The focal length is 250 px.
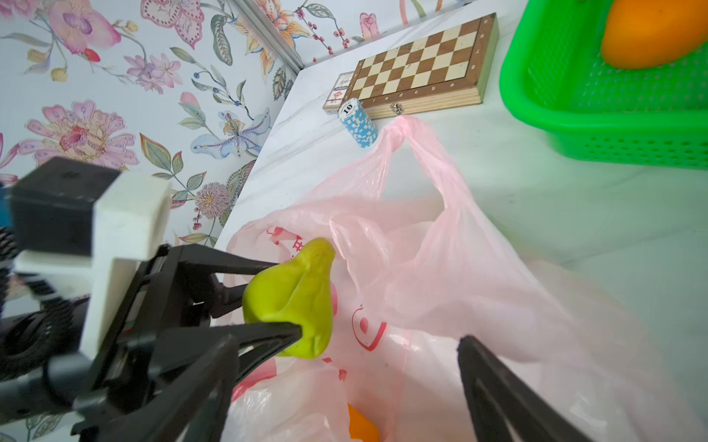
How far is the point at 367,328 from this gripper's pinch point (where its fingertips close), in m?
0.219

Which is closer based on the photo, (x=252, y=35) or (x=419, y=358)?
(x=419, y=358)

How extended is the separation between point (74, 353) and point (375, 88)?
0.444 meters

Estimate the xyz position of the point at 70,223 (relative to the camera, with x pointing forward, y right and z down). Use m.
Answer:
(0.098, -0.109, 0.005)

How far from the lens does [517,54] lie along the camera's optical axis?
215 mm

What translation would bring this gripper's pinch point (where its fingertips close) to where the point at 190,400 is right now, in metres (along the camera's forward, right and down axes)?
(-0.026, -0.042, -0.001)

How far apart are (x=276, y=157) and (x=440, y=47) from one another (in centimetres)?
40.0

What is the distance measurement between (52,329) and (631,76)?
0.482m

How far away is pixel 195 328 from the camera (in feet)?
0.464

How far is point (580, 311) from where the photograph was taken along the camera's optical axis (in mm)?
197

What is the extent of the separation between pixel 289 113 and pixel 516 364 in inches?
25.32

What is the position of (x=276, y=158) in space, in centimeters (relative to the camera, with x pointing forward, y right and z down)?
(59.4, -16.4, -11.4)

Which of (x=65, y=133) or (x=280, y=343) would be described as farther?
(x=65, y=133)

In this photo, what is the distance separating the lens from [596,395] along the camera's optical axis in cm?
17.7

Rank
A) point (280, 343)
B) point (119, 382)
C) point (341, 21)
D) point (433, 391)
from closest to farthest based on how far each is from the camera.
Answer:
1. point (119, 382)
2. point (280, 343)
3. point (433, 391)
4. point (341, 21)

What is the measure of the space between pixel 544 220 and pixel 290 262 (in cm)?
23.8

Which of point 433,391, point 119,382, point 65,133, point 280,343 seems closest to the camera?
point 119,382

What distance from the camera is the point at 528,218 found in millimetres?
244

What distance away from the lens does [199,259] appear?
0.591 feet

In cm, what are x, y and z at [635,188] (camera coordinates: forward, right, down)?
(20.8, 24.5, -1.6)

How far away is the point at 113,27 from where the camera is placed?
0.481 metres

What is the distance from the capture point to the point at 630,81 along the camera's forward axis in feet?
0.777

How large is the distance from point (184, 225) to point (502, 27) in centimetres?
73.1

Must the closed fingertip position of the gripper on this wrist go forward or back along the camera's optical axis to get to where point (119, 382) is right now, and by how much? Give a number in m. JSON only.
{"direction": "forward", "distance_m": 0.029}

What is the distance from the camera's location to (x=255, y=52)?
690 mm

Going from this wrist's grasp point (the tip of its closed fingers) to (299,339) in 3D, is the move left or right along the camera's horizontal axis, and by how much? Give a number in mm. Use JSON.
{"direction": "left", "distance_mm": 30}
